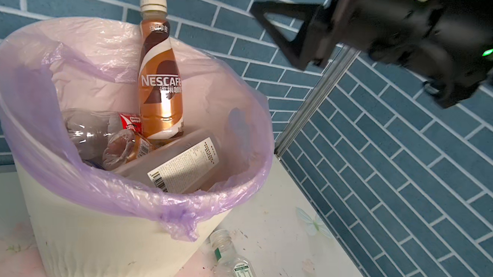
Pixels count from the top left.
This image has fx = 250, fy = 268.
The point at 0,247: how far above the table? 0.000m.
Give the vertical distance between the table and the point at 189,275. 0.000m.
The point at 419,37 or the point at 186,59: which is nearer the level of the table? The point at 186,59.
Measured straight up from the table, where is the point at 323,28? 0.409m.
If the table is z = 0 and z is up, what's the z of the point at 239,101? 0.293m.
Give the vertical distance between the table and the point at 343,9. 0.427m.
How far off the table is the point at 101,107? 0.194m.
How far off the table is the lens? 0.435m.
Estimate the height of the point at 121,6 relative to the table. 0.296m.
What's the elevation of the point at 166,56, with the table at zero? 0.306m.
